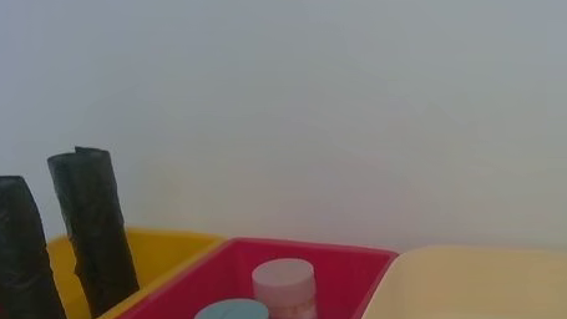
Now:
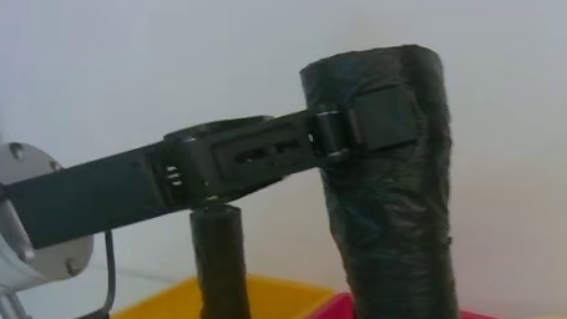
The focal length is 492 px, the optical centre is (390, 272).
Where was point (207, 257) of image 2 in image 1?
[71, 203]
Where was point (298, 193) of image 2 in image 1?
[177, 136]
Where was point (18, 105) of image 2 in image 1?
out of view
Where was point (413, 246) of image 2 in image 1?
moved
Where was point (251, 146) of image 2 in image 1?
moved
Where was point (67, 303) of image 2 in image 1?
out of view
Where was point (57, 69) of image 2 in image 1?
out of view
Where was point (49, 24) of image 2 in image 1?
out of view
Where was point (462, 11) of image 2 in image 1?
out of view
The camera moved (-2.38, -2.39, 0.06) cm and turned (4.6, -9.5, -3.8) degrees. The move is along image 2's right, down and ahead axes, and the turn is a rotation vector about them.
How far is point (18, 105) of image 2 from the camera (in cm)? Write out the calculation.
Same point in image 1: out of view, so can't triangulate
Estimated depth ~ 70.4 cm
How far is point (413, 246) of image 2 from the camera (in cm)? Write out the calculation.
Same point in image 1: it moved, so can't triangulate
Estimated depth ~ 14.6 cm
